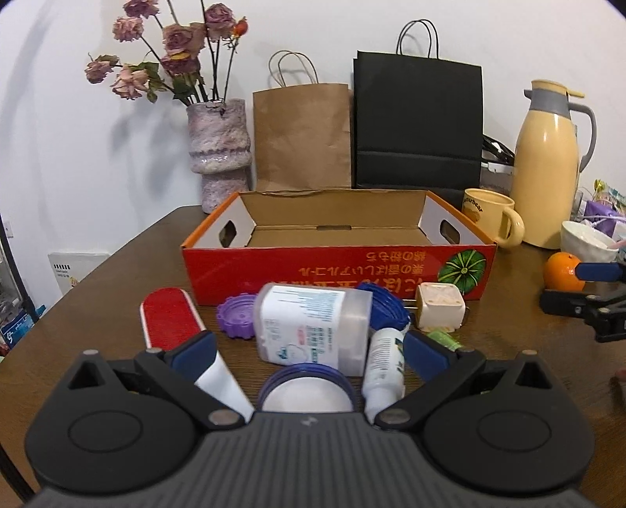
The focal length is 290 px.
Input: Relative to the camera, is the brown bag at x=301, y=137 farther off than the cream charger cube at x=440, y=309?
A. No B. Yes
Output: B.
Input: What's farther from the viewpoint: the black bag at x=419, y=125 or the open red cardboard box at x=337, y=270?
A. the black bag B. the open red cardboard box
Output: A.
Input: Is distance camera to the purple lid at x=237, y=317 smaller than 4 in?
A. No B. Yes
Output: A.
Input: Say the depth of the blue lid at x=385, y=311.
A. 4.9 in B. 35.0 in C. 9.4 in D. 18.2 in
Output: C.
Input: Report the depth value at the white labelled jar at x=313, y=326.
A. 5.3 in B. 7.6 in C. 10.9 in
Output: B.
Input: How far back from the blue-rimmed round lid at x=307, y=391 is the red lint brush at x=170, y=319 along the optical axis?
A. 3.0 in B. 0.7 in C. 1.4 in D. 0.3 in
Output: C.
